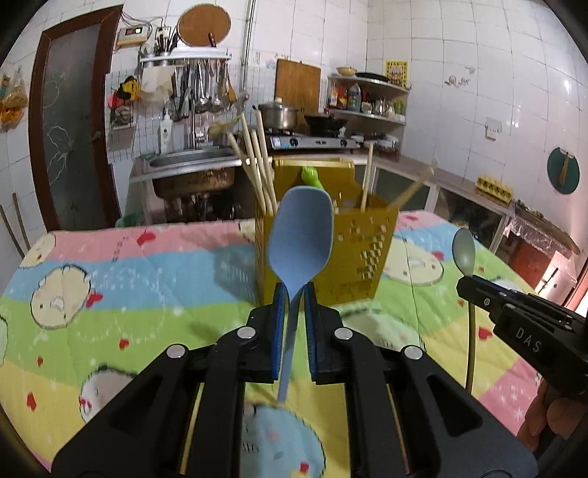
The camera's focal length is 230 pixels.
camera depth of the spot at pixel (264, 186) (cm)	25.1
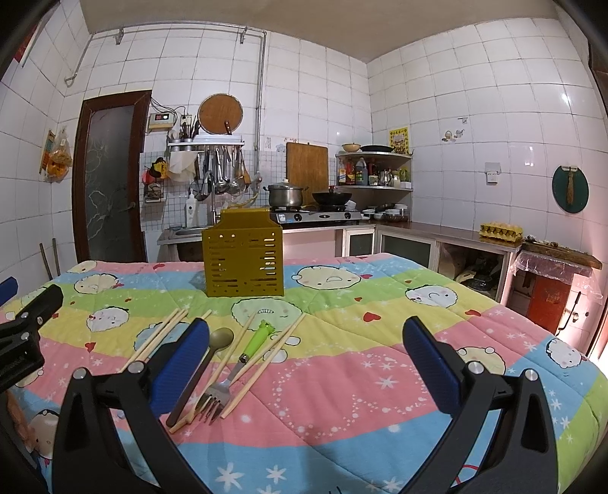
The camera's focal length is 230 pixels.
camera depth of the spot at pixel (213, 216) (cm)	158.7
